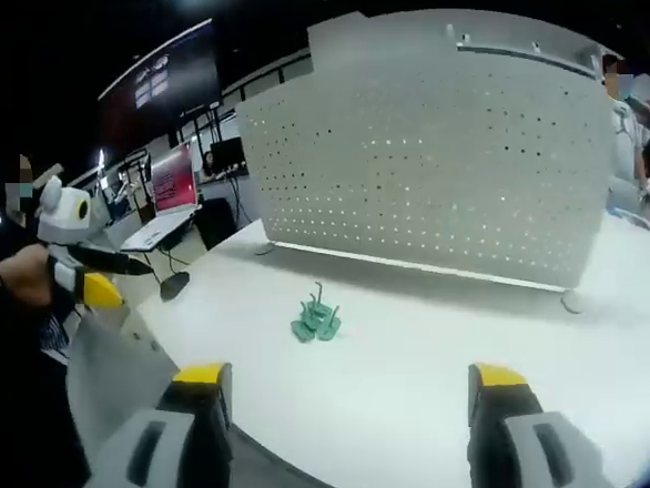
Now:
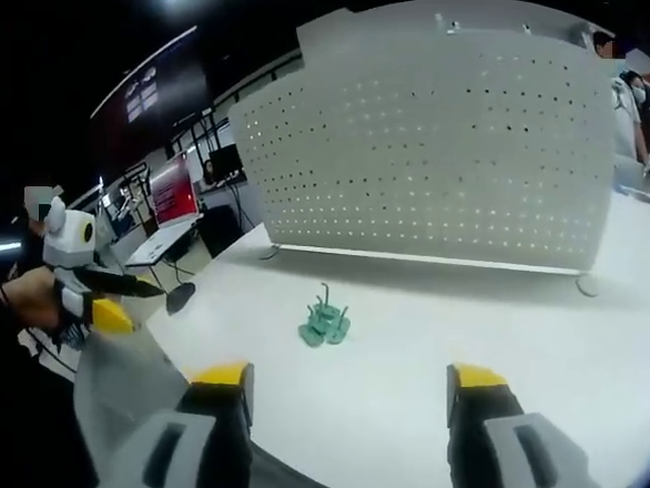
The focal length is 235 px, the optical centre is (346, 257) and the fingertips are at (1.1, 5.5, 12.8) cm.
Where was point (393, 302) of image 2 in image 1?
[383, 305]
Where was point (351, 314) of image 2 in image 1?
[342, 314]
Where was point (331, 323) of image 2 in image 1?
[322, 320]
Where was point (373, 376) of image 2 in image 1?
[361, 374]
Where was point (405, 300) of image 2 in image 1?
[395, 304]
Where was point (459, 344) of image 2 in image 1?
[447, 349]
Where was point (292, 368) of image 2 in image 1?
[282, 362]
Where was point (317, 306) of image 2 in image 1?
[310, 304]
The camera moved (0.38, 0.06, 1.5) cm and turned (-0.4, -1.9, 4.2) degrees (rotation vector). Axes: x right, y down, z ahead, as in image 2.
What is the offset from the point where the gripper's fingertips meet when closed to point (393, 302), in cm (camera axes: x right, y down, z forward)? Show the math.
Same point in image 1: (383, 305)
Lens distortion: small
With the camera's turn undone = (383, 305) rotated by (0.4, 1.9, -4.2) degrees = (394, 300)
Parallax in y = 300 - 302 = -2 px, too small to triangulate
Estimated depth: about 34.6 cm
Right of the camera: about 7.1 cm
Down from the camera: about 6.8 cm
Offset = (right, down, depth) - fingertips = (7.1, 6.8, 34.6) - (1.1, 5.5, 12.8) = (6.0, 1.3, 21.8) cm
If I closed now, would that point be between the fingertips? no
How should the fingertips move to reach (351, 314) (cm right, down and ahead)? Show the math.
Same point in image 1: (342, 314)
Lens distortion: small
With the camera's turn undone = (342, 314) rotated by (0.4, 1.9, -4.2) degrees = (354, 312)
Parallax in x = 354 - 351 = 3 px, too small to triangulate
Estimated depth: about 34.5 cm
Right of the camera: about 0.7 cm
Down from the camera: about 8.6 cm
Offset = (right, down, depth) - fingertips = (0.7, 8.6, 34.5) - (1.1, 5.5, 12.8) = (-0.4, 3.1, 21.7) cm
If I closed now, would that point be between the fingertips? no
